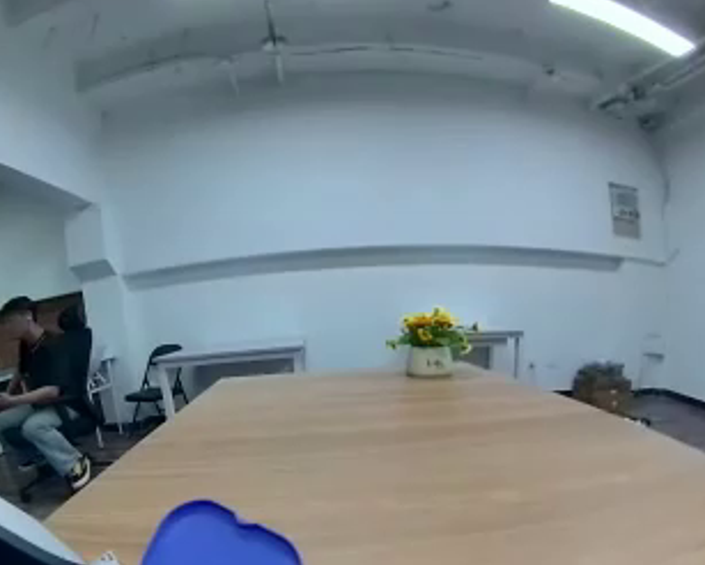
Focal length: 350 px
How far is the spot at pixel 554,157 from me, looking through this camera in centimetres? Reply in plain English. Maybe 329 centimeters.
From where this photo was taken, how far away is the spot at pixel 265,143 in centimetres? Reply in plain English. Maybe 297 centimeters.
The flower pot at 430,338 vs the spot at pixel 515,152: is the first one farther from the camera? no
